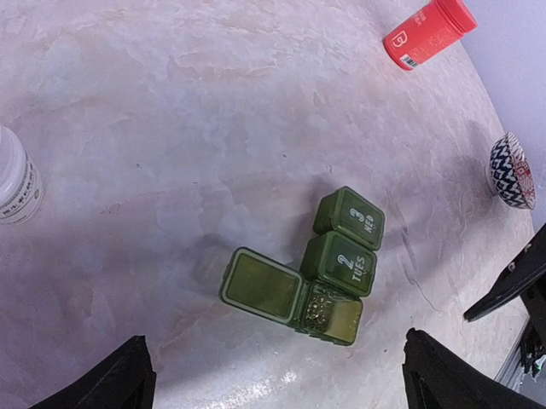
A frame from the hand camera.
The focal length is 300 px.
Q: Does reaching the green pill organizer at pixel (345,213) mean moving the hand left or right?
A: right
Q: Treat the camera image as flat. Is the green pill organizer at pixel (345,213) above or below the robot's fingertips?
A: above
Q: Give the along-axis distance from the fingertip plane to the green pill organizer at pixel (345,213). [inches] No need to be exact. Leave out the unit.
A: 3
